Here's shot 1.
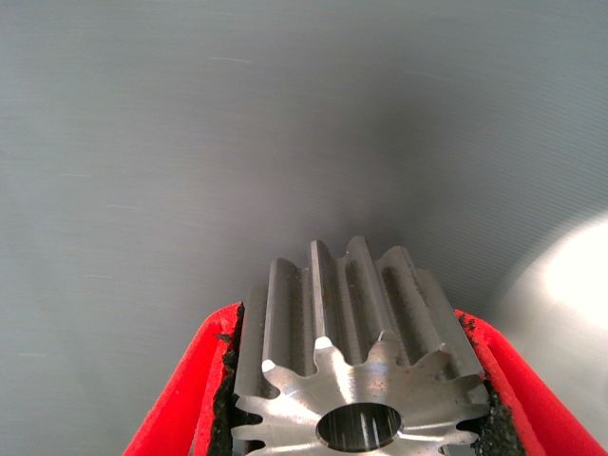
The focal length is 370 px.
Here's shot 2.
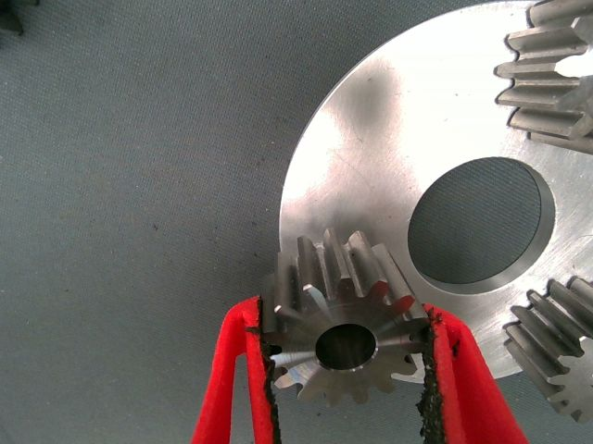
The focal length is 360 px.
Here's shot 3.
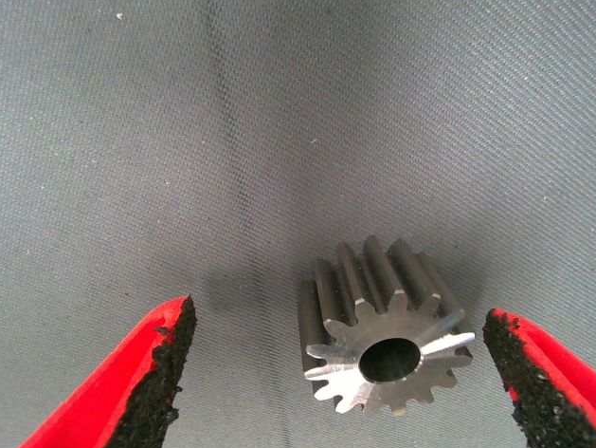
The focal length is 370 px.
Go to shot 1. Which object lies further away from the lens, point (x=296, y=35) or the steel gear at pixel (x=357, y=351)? Point (x=296, y=35).
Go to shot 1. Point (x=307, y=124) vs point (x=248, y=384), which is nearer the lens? Point (x=248, y=384).
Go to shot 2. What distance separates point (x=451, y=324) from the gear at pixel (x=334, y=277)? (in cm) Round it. 3 cm.
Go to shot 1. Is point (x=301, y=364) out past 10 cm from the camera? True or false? False.
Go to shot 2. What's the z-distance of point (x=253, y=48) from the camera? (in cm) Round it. 11 cm.
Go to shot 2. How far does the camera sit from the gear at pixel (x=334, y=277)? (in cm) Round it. 8 cm.
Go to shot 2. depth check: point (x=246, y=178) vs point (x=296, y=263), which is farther Point (x=246, y=178).
